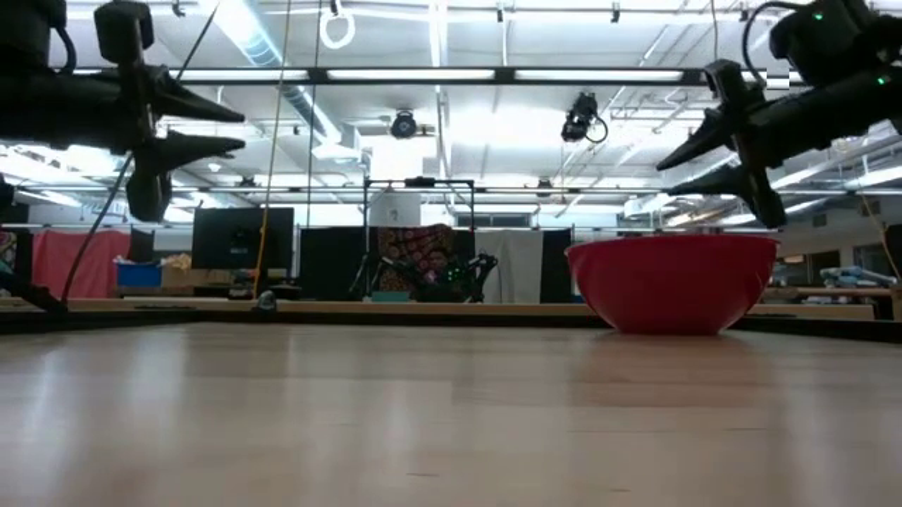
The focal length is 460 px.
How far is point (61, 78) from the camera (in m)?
0.383
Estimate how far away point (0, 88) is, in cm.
36.0
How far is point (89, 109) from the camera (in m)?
0.380
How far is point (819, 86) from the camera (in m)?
0.442
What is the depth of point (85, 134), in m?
0.387
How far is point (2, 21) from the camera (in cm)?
36.6
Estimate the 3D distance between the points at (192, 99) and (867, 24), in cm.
63.6
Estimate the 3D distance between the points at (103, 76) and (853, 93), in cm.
67.7
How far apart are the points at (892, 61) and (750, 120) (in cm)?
14.2
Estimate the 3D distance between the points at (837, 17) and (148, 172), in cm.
66.5
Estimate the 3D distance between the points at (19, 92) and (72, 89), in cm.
3.5
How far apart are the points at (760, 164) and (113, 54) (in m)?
0.601
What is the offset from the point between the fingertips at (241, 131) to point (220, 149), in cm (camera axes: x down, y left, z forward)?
1.9, 1.7, -0.6
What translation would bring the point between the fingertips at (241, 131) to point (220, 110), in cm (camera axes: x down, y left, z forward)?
-1.4, 1.0, -2.1
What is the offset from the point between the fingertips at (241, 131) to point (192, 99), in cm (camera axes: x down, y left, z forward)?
-2.3, 3.3, -2.7
